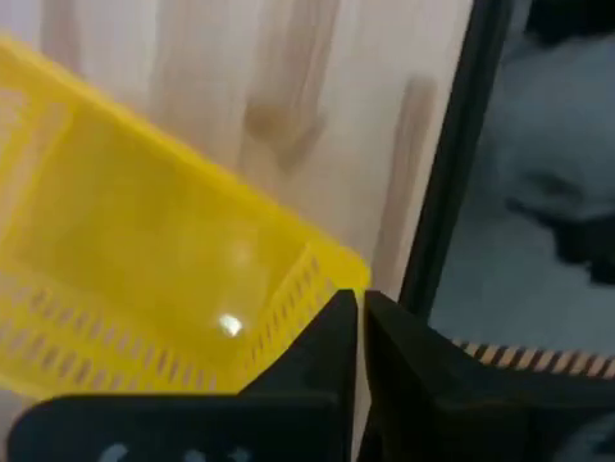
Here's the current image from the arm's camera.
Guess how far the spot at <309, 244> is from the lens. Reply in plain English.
It's about 22.1 cm away.

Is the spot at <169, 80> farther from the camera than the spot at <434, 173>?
no

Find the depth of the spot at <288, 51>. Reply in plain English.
I'd say 20.1 cm.

